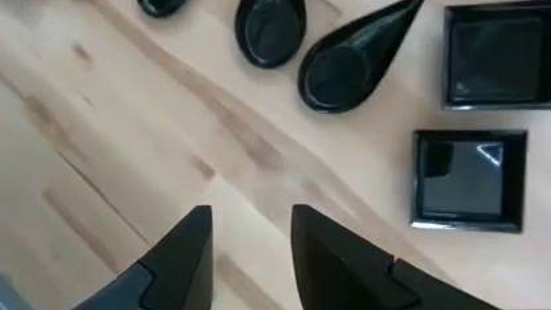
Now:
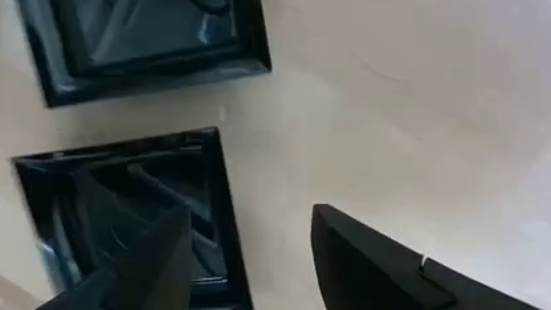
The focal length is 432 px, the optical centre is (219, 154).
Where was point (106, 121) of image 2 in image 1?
[452, 122]
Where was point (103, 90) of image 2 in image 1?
[469, 106]
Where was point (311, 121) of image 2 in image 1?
out of view
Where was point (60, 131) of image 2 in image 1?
[423, 124]
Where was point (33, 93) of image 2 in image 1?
[415, 103]
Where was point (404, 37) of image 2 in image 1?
out of view
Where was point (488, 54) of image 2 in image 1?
out of view
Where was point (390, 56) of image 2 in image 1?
out of view
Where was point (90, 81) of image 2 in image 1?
[462, 101]
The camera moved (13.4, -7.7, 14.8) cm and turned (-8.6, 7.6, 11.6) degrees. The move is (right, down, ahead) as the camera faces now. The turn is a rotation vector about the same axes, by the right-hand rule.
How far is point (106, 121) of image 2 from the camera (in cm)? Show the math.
Same point in image 1: (452, 122)
Lens distortion: small
Without the rotation = (452, 122) rotated by (8.6, -7.6, -11.6) degrees = (371, 20)
Parallax in x = 371 − 106 = 265 px
Pixels from centre = 371 − 219 = 152 px
Depth = (focal length × move right − pixels from centre × move ahead) ÷ parallax = (432 × 13.4 − 152 × 14.8) ÷ 265 = (5788.8 − 2249.6) ÷ 265 = 3539.2 ÷ 265 = 13.4 cm
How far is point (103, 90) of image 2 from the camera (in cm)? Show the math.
Same point in image 1: (469, 106)
Lens distortion: small
Without the rotation = (469, 106) rotated by (8.6, -7.6, -11.6) degrees = (385, 1)
Parallax in x = 385 − 103 = 282 px
Pixels from centre = 385 − 219 = 166 px
Depth = (focal length × move right − pixels from centre × move ahead) ÷ parallax = (432 × 13.4 − 166 × 14.8) ÷ 282 = (5788.8 − 2456.8) ÷ 282 = 3332 ÷ 282 = 11.8 cm
